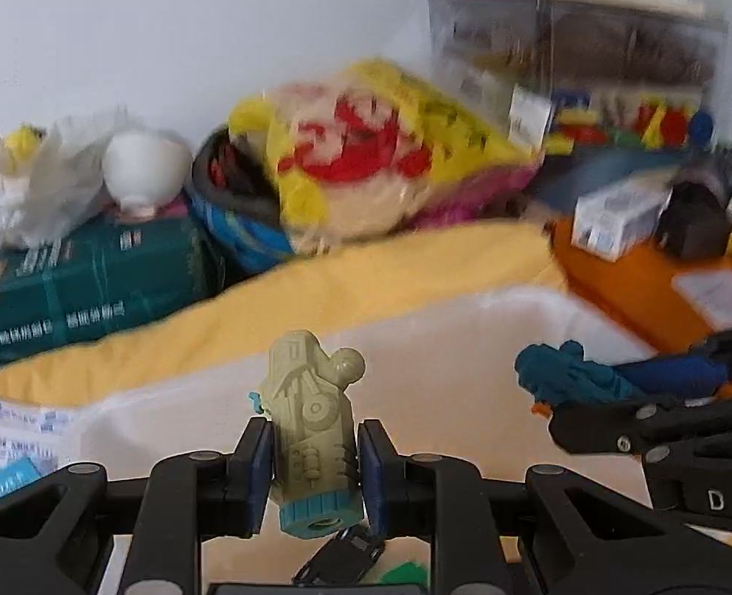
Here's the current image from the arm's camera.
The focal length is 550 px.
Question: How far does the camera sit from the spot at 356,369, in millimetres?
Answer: ~158 mm

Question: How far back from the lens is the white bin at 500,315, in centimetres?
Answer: ~29.7 cm

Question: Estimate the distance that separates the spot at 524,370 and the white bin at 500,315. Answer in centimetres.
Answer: ~10.3 cm

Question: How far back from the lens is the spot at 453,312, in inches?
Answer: ~11.3 in

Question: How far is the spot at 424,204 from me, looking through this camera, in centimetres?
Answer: ~49.6 cm

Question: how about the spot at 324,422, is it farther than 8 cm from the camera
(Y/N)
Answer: Y

